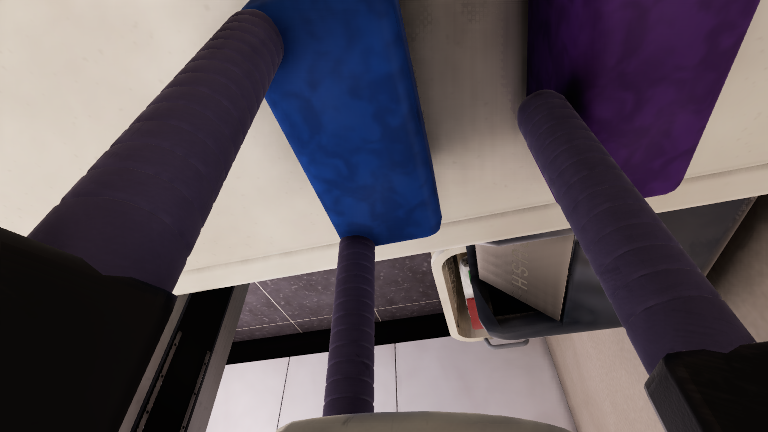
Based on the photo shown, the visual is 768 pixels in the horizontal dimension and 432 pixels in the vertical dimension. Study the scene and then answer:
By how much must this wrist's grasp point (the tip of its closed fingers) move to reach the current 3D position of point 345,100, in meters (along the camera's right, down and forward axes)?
(-0.014, -0.008, -0.022)

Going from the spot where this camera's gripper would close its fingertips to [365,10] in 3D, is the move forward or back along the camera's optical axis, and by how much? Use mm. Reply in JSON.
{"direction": "back", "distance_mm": 41}

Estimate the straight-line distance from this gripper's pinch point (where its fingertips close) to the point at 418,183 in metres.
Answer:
0.021

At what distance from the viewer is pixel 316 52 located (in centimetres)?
10.5

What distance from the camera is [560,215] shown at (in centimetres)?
23.9

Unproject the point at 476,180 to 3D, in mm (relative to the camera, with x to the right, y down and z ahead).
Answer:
(57, -22, 218)

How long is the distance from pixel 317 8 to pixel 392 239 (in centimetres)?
9.8

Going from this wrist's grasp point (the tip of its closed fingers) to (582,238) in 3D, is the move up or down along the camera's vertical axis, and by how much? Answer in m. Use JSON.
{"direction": "down", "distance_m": 0.035}

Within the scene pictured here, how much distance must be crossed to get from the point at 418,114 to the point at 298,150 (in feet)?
0.149

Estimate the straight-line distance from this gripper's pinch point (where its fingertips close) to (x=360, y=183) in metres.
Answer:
0.020

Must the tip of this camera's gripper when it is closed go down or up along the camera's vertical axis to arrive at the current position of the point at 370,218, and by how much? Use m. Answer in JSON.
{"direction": "down", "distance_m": 0.031}

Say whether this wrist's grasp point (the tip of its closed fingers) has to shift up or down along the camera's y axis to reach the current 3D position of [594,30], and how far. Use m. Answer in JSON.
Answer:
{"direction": "up", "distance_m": 0.024}

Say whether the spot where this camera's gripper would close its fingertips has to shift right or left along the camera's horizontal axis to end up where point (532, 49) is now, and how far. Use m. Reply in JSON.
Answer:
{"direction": "right", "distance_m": 0.061}

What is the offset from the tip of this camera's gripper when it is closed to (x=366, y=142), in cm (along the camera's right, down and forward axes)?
(-0.8, 0.4, -1.1)

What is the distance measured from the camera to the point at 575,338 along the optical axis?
3.668ft

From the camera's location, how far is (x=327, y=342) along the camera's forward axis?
1.888 m

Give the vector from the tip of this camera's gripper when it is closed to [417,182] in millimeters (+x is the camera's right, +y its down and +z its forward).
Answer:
(12, 17, 3)

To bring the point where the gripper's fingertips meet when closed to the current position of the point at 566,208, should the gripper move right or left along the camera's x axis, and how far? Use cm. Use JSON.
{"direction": "right", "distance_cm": 4.5}

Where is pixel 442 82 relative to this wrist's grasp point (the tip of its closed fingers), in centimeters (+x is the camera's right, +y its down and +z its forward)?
(2.7, -3.5, 3.6)
